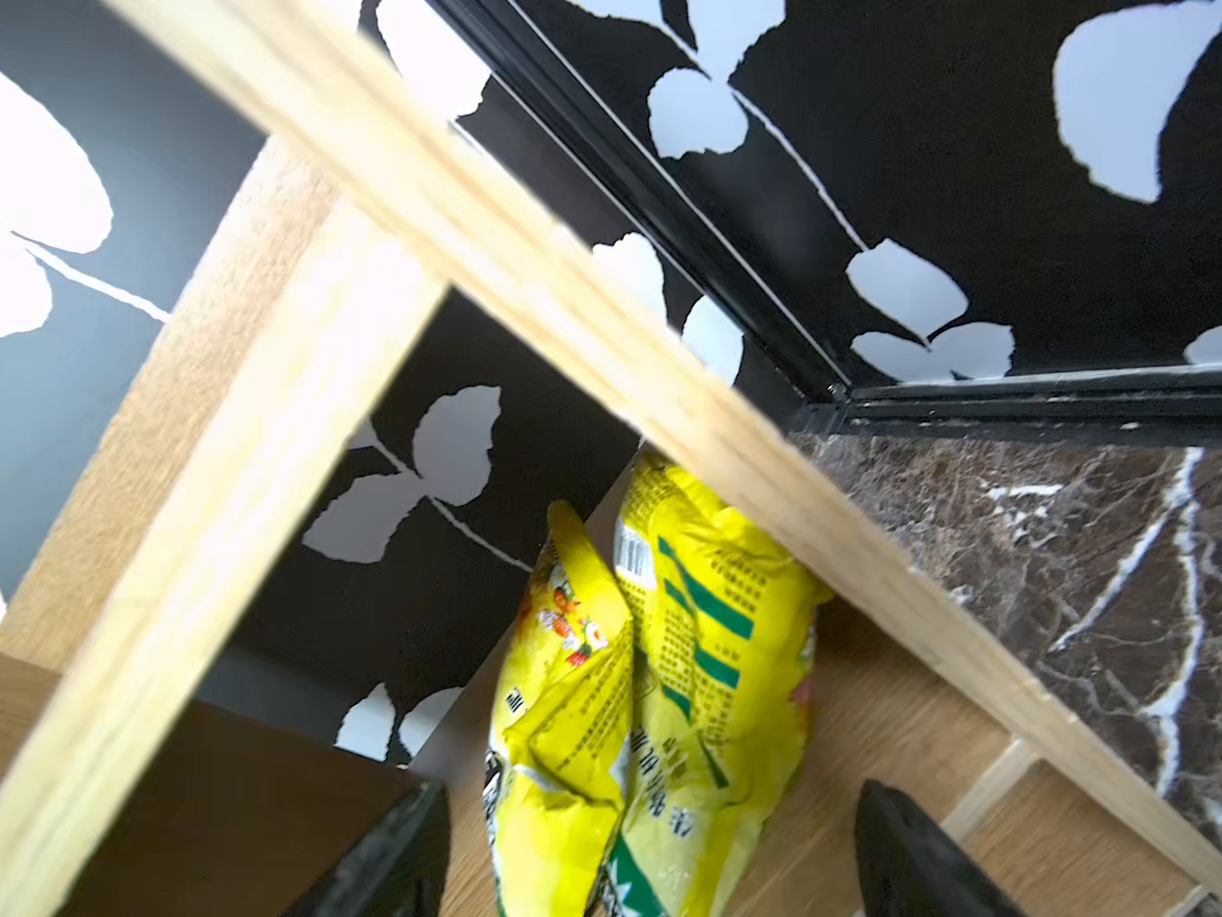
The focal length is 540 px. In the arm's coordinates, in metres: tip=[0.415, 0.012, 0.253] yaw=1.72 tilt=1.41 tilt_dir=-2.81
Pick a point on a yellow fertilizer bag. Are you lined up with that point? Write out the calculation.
Yellow fertilizer bag: pixel (657, 673)
Spot straight below the gripper: (647, 809)
Offset right in the picture ~ -0.020 m
Offset up in the picture ~ 0.043 m
Picture right, in the arm's axes = (cos(yaw), sin(yaw)) = (cos(1.72), sin(1.72)) = (-0.149, 0.989)
Picture up, in the arm's axes = (-sin(yaw), cos(yaw)) = (-0.989, -0.149)
Move = offset right * picture right + offset up * picture up = -0.020 * (-0.149, 0.989) + 0.043 * (-0.989, -0.149) = (-0.040, -0.026) m
Target = tip + move = (0.415, 0.012) + (-0.040, -0.026) = (0.375, -0.014) m
Distance to move = sqrt((-0.040)**2 + (-0.026)**2) = 0.048 m
Lined up (within 0.02 m)? 0.048 >= 0.02, so no
